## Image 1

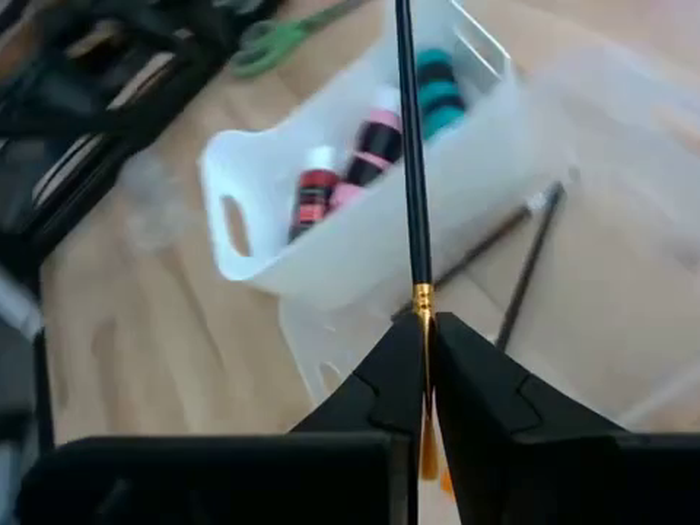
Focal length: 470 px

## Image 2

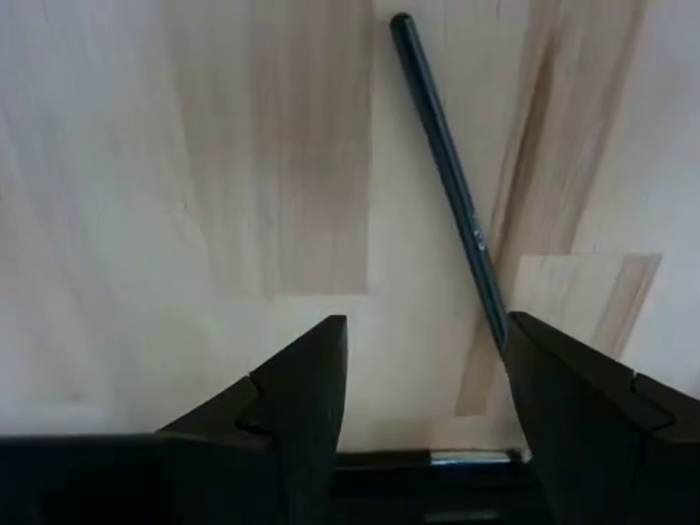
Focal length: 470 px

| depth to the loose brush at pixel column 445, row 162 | 119 millimeters |
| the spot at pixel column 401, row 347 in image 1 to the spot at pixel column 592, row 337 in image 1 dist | 188 millimeters |
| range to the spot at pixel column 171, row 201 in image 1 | 495 millimeters |
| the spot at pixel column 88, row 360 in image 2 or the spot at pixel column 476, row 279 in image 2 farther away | the spot at pixel column 88, row 360 in image 2 |
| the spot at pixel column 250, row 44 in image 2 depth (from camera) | 108 millimeters |
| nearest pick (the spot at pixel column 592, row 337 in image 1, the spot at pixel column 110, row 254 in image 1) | the spot at pixel column 592, row 337 in image 1 |
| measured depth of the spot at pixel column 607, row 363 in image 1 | 225 millimeters |
